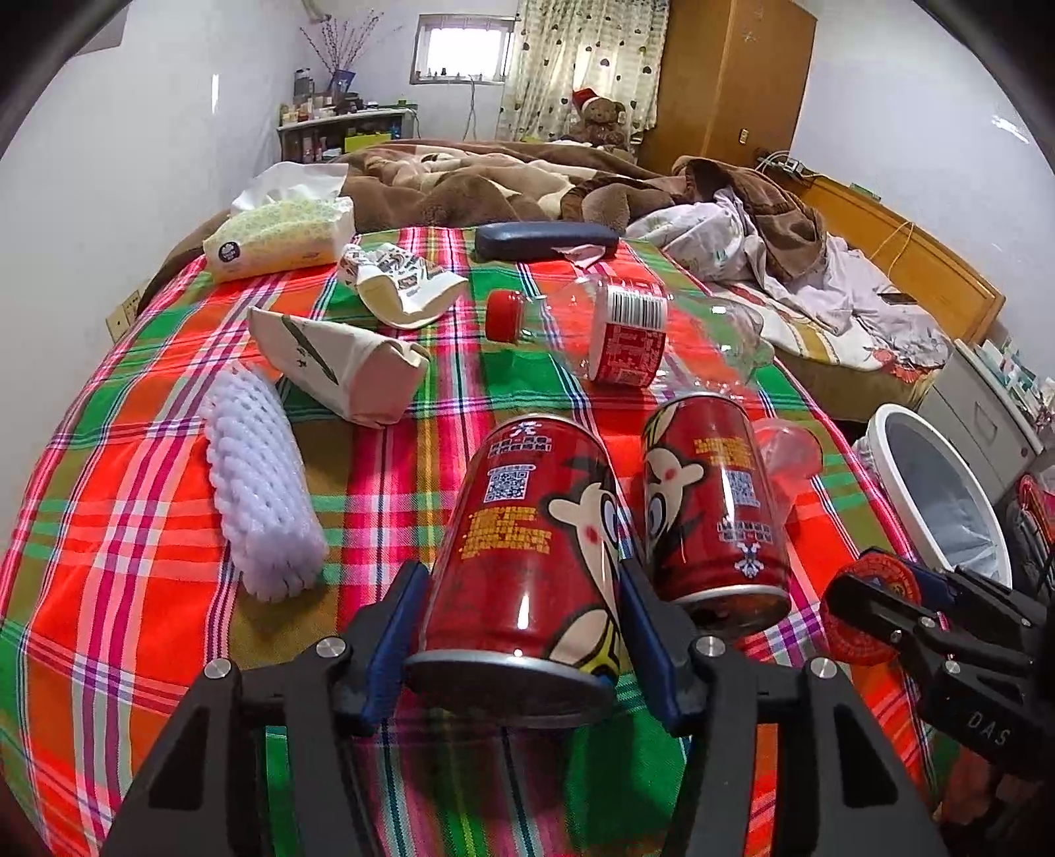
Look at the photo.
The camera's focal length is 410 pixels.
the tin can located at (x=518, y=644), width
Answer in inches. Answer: 1.8 in
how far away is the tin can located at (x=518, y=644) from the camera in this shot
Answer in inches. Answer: 2.9 in
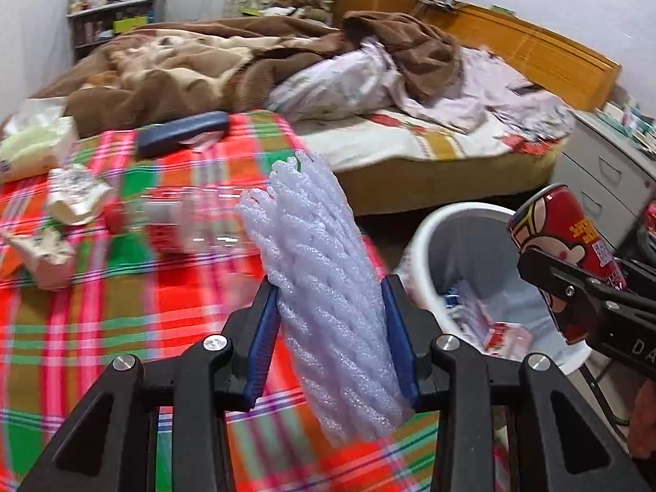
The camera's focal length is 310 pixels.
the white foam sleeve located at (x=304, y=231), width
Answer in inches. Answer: 1.3 in
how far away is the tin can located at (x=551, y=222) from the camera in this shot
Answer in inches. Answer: 5.5 in
